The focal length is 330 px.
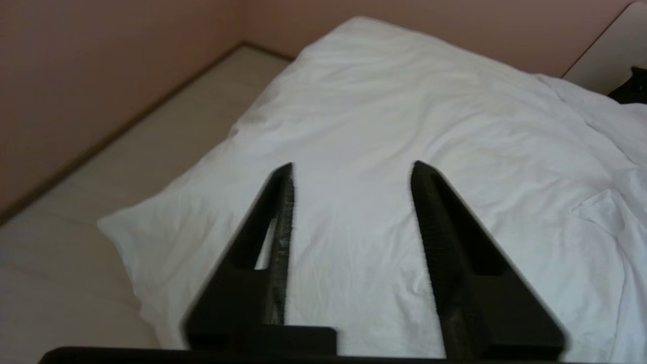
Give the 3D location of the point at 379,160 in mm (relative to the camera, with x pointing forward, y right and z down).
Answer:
(649, 106, -52)

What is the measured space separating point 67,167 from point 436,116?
1.279 m

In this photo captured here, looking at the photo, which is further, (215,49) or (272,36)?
(272,36)

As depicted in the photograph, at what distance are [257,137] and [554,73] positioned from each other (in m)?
2.886

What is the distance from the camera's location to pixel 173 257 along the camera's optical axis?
571mm

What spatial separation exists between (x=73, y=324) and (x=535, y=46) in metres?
3.141

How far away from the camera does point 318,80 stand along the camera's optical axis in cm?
87.2

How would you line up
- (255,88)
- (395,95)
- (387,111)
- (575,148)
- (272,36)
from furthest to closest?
(272,36) → (255,88) → (575,148) → (395,95) → (387,111)

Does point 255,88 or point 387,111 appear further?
point 255,88

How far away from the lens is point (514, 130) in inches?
39.66

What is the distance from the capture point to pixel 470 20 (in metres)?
2.407

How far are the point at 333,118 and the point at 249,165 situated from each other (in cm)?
24.9

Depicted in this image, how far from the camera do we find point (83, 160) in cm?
122.3

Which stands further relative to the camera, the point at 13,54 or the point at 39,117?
the point at 39,117

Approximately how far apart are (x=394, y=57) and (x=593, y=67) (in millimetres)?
2185

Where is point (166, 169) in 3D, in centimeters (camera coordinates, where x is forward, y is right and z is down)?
(131.7, -65.0, -6.8)

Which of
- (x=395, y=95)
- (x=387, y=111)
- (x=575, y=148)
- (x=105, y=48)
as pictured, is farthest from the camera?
(x=105, y=48)

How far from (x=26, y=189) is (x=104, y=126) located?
0.378m

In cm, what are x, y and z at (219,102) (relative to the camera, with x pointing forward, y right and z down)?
(178.5, -58.7, -45.9)

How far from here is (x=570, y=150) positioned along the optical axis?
101.3 cm

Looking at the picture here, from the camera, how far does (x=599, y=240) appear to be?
2.148ft

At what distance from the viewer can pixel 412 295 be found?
0.500m

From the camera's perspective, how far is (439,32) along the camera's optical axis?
97.72 inches
